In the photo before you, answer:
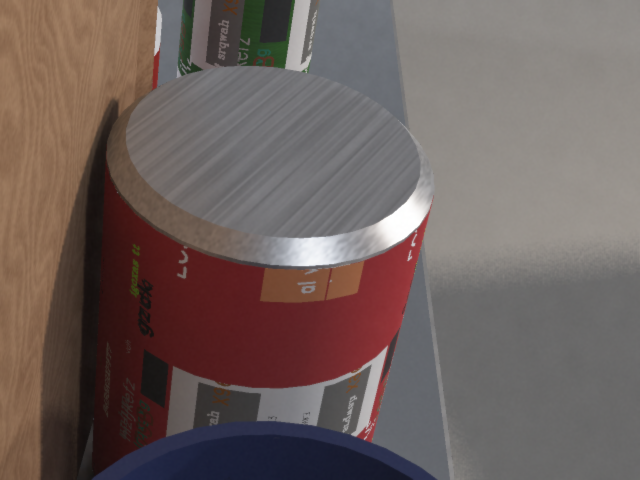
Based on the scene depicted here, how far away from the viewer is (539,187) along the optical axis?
198.7 centimetres

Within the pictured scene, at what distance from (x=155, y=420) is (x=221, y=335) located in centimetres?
3.6

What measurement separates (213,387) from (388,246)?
0.051 m

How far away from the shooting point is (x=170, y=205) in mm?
255

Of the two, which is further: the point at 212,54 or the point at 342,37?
the point at 342,37

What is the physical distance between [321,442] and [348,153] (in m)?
0.091

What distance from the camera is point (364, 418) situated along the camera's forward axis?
0.988 feet

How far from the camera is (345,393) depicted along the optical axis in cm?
28.5

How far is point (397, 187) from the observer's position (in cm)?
27.1

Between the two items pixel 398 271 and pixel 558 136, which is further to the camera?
pixel 558 136

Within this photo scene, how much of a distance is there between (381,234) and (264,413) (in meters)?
0.051

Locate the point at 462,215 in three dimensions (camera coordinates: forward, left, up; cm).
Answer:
(189.8, -21.8, 3.7)

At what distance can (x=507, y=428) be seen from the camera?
5.120 feet

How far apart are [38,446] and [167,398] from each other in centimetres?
3.2

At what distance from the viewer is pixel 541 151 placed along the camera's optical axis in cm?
207.0

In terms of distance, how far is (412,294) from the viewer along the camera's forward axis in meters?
0.415

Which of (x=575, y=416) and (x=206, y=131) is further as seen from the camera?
(x=575, y=416)

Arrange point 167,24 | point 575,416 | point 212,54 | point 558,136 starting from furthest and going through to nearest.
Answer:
point 558,136, point 575,416, point 167,24, point 212,54

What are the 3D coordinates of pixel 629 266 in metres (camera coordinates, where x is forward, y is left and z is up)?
(1.859, -0.463, -0.040)

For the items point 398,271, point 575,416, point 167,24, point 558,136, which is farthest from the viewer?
point 558,136

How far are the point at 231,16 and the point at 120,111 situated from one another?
0.140 metres

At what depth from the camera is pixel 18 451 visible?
238mm

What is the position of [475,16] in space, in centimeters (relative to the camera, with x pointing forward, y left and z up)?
(241.1, -30.2, 43.4)
